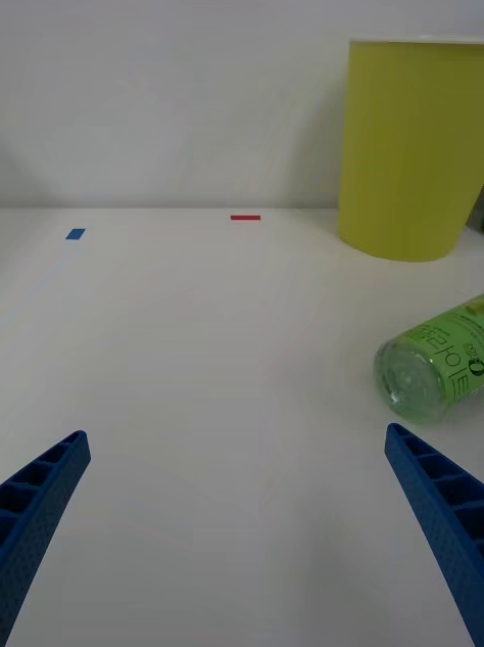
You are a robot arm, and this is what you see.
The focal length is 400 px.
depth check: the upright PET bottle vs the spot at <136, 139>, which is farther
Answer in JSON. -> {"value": null}
camera to the spot at <221, 447> distance pls
(in millimetres) Answer in JSON. -> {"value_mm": 279}
closer to camera: the PET bottle or the spot at <68, 378>? Answer in JSON. -> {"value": "PET bottle"}
